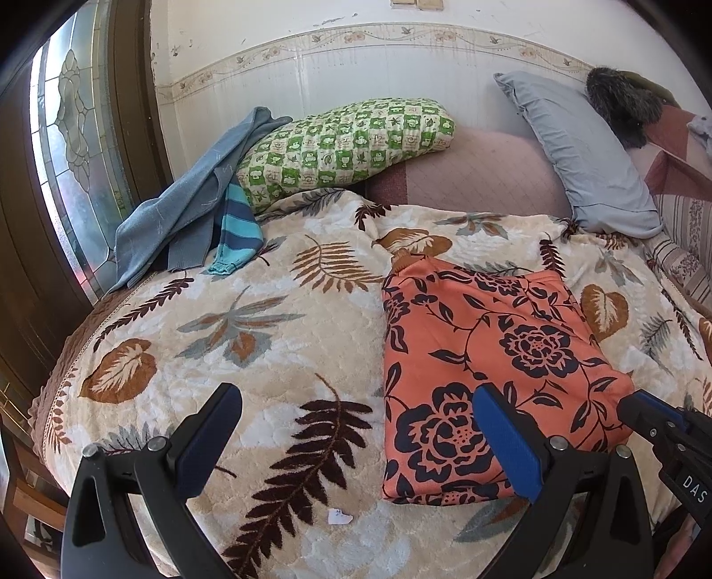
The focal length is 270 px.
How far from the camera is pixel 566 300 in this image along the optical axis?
0.822 feet

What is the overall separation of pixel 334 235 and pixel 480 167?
0.41 metres

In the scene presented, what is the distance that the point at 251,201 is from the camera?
540mm

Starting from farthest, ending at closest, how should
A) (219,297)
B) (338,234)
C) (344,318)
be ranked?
(338,234)
(219,297)
(344,318)

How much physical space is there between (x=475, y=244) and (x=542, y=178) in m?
0.35

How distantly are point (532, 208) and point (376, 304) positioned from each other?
21.60 inches

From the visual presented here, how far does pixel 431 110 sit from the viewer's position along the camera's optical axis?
0.49 m

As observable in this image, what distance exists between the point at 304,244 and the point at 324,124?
322 millimetres

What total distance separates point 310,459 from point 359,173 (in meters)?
0.55

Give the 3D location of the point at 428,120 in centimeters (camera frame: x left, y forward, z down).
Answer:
(-16.3, 48.7, -41.2)

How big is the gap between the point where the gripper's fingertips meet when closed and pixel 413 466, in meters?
0.08

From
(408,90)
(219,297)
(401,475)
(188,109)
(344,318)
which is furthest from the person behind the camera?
(188,109)

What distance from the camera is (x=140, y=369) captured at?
26.4 cm

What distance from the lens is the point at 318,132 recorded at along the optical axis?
20.87 inches

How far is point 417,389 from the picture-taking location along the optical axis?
0.19m

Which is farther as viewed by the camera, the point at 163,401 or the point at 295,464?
the point at 163,401

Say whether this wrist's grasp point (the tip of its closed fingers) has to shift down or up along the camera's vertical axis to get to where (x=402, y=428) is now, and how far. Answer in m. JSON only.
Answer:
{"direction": "down", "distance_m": 0.047}

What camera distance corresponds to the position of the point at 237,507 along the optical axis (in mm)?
158

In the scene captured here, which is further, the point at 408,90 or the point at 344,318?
the point at 408,90

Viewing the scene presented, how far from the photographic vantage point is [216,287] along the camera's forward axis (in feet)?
1.33

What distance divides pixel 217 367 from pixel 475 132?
0.79 metres

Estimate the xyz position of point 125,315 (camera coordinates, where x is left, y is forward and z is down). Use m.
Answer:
(0.408, 0.360, 0.017)

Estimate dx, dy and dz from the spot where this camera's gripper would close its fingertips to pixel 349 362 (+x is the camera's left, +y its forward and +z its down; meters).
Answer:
(0.005, 0.148, 0.024)

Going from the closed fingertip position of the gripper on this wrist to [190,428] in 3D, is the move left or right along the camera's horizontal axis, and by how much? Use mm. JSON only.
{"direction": "left", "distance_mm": 56}

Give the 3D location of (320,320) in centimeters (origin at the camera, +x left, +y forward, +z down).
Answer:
(4.2, 33.2, 1.8)

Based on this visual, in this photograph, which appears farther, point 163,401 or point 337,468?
point 163,401

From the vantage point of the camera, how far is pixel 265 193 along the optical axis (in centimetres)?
54.4
